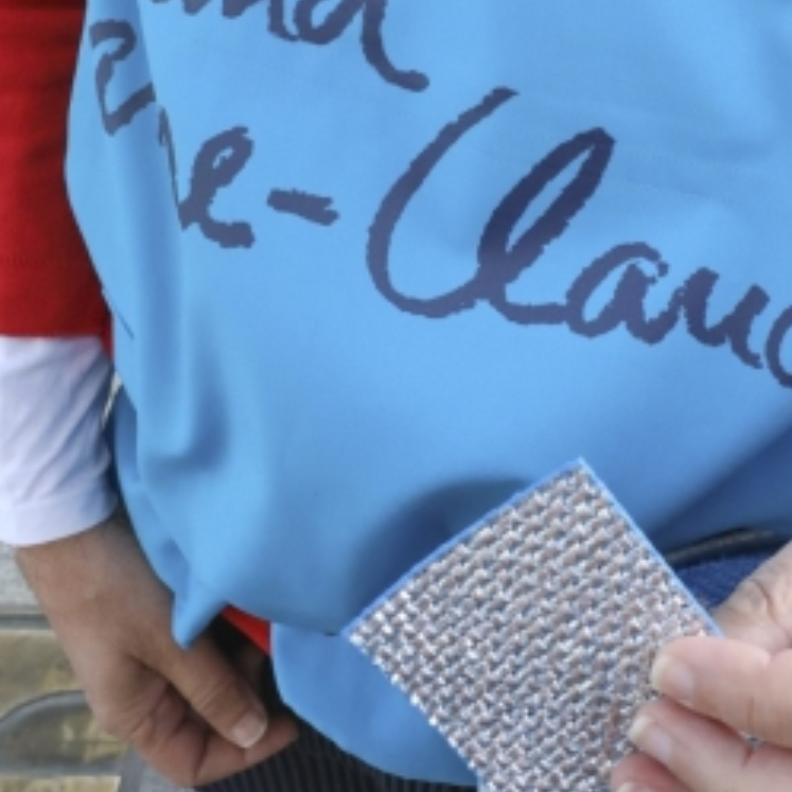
[request] Depth of the white shirt cuff at column 42, row 434 from the viewer (mm)? Just the number.
[reply] 704
